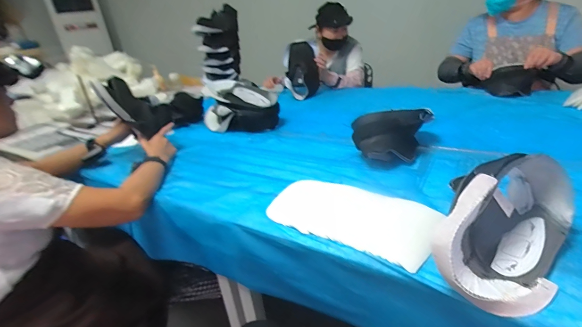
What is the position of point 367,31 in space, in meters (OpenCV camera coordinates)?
(0.559, -0.970, 2.286)

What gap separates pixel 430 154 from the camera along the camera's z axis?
2.761ft

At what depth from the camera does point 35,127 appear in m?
1.817

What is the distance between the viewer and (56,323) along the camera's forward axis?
711mm

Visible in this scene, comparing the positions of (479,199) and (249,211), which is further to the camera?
(249,211)

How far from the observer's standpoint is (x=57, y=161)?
104.6 centimetres

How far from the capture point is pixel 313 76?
1.519 m

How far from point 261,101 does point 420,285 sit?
91.4 cm

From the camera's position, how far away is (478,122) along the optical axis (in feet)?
3.265

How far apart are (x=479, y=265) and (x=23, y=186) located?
0.850 m

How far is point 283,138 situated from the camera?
1.081m

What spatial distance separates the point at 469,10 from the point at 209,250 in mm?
2386

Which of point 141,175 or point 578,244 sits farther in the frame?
point 141,175

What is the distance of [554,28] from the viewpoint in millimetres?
1319

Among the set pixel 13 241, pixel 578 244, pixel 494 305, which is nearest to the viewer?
pixel 494 305

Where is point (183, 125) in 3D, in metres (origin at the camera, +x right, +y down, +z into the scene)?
(-0.464, -0.164, 1.348)

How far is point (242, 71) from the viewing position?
2.096 m

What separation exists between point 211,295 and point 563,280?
108.0cm

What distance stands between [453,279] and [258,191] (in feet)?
1.548

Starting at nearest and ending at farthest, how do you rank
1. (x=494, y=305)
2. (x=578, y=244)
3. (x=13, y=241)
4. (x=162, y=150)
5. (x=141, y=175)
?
1. (x=494, y=305)
2. (x=578, y=244)
3. (x=13, y=241)
4. (x=141, y=175)
5. (x=162, y=150)

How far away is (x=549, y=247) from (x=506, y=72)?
1.001 meters

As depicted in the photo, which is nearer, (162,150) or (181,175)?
(181,175)

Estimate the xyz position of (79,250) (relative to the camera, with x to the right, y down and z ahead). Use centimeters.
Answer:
(-64.4, 26.6, 94.9)
